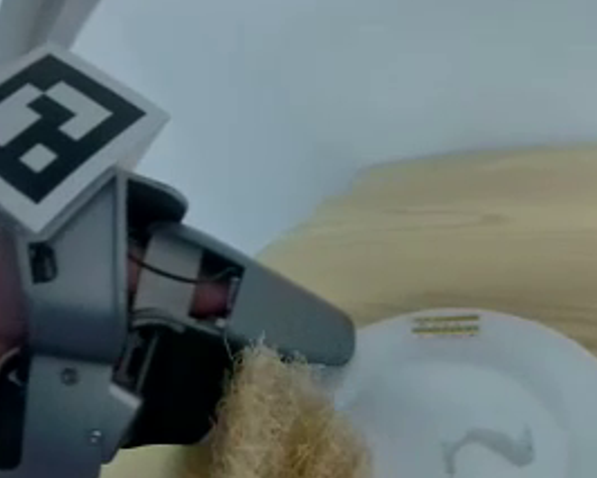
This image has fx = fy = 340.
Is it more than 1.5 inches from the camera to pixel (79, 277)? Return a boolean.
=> true
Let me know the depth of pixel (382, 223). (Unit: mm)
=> 356 millimetres
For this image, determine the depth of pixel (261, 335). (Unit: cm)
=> 11.6 centimetres
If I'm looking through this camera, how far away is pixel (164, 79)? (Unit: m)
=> 0.740 metres
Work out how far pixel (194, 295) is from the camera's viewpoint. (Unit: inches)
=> 4.2 inches
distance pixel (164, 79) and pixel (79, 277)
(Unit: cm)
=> 79.9 centimetres
